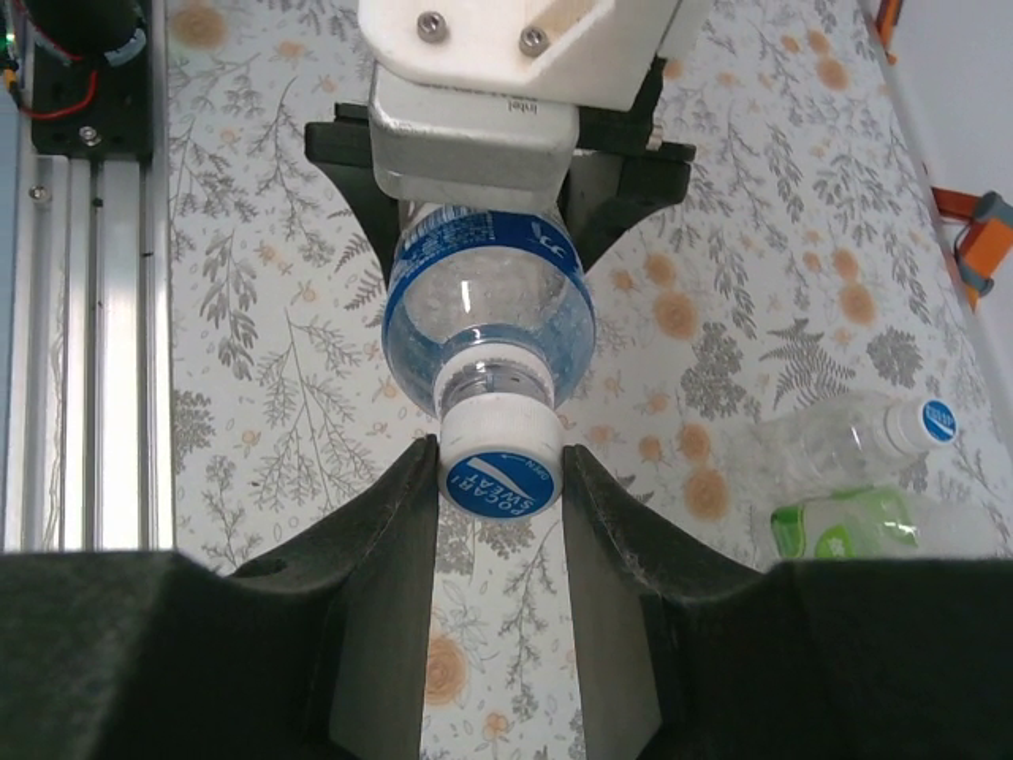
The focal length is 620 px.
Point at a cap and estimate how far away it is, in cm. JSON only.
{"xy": [500, 439], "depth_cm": 13.4}
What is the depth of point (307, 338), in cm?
43.2
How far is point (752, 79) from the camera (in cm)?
61.9
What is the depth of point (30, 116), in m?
0.41
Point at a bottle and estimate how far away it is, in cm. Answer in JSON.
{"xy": [491, 315], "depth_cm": 16.9}
